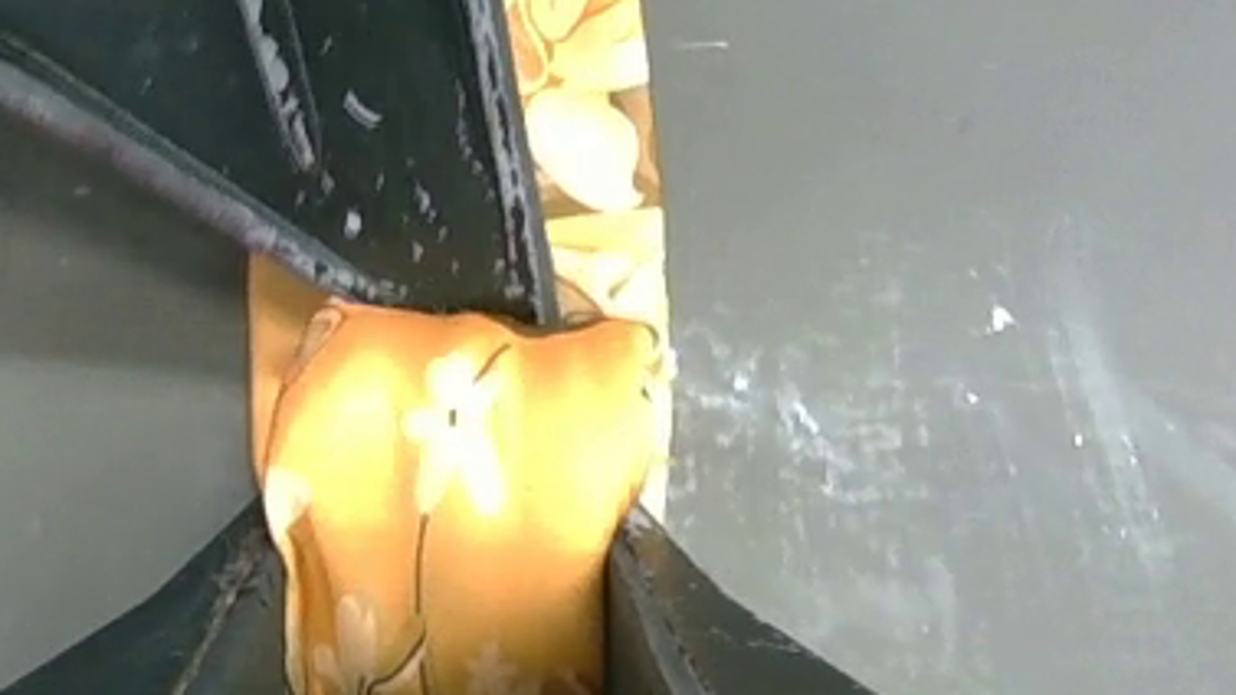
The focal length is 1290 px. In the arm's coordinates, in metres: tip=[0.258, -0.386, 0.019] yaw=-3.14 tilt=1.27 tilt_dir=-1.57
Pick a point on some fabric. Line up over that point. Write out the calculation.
Fabric: pixel (454, 463)
Where the gripper would land: (444, 524)
Offset right in the picture ≈ 0.001 m
Offset up in the picture ≈ 0.001 m
Picture right, in the arm's axes = (cos(yaw), sin(yaw)) = (cos(-3.14), sin(-3.14)) = (-1.000, -0.002)
Picture up, in the arm's axes = (-sin(yaw), cos(yaw)) = (0.002, -1.000)
Move = offset right · picture right + offset up · picture up = 0.001 · (-1.000, -0.002) + 0.001 · (0.002, -1.000) = (-0.001, -0.001) m
Goal = tip + move = (0.258, -0.386) + (-0.001, -0.001) = (0.257, -0.387) m
Distance to move = √((-0.001)² + (-0.001)²) = 0.001 m
Already lined up (within 0.02 m)? 0.001 < 0.02, so yes
